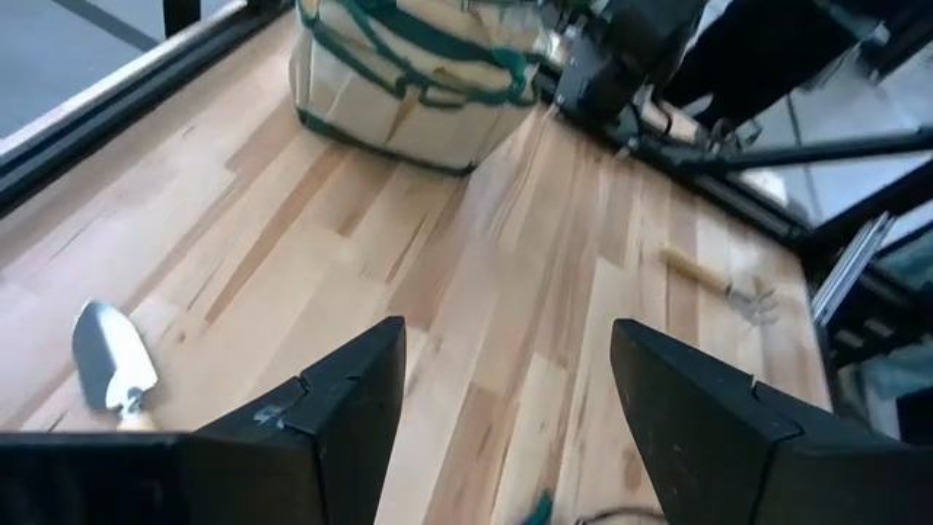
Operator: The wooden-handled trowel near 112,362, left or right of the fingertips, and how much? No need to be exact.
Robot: Just about 22 cm to the left.
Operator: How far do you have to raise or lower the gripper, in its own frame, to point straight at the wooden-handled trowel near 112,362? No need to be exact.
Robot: It's 9 cm down.
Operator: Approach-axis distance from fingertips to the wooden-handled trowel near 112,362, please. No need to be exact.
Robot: I'd say 14 cm.
